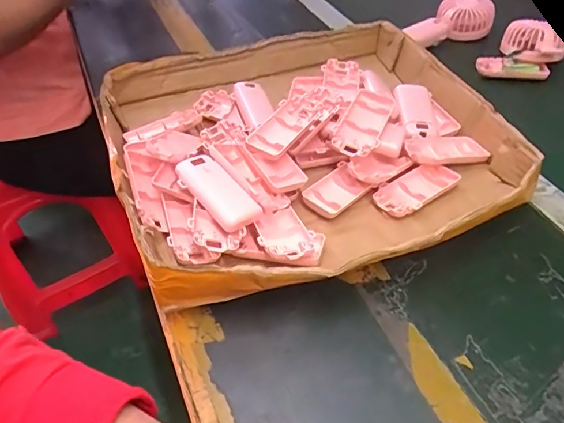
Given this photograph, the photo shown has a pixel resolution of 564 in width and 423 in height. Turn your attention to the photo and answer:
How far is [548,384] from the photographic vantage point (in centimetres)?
36.0

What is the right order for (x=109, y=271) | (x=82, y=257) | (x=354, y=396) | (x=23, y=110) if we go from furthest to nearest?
(x=82, y=257) > (x=109, y=271) > (x=23, y=110) > (x=354, y=396)

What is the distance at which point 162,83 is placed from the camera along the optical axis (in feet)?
1.878

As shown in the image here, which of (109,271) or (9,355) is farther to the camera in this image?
(109,271)

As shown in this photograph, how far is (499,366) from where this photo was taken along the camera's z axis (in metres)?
0.371

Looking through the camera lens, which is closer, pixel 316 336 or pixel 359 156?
pixel 316 336

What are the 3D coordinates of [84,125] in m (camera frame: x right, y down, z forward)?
(-0.347, -0.150, 0.788)

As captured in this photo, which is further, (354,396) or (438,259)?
(438,259)

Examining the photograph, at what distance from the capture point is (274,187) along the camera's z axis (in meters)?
0.447

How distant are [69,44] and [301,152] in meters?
0.478

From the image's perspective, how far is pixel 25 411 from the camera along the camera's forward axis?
24.8 cm

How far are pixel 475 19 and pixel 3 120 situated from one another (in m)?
0.758

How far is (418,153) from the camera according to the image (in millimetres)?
489

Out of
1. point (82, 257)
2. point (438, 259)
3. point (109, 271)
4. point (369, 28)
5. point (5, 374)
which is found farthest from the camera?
point (82, 257)

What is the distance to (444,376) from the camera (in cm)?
36.4

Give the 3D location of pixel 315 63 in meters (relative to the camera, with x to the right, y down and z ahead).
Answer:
(0.046, -0.206, 0.622)

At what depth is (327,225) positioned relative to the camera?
46.3cm

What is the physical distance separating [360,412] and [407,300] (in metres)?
0.113

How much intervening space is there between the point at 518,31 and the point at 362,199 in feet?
1.250

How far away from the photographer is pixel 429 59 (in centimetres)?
57.5

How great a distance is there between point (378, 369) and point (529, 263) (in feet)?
0.631

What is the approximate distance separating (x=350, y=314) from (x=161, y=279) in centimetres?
16.9

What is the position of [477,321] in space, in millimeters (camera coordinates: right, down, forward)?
(173, 98, 397)
